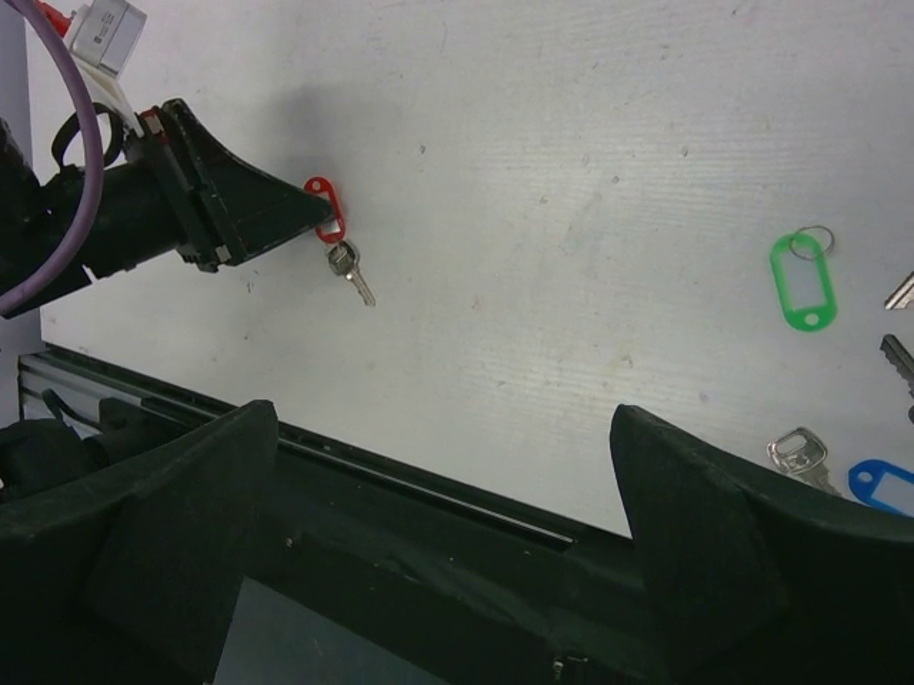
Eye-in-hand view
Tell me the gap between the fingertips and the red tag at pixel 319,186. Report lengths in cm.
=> Close to 30.9cm.
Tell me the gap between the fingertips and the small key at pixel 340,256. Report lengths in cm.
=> Close to 29.0cm.
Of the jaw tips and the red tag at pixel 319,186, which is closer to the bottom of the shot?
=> The jaw tips are nearer the bottom of the shot than the red tag at pixel 319,186.
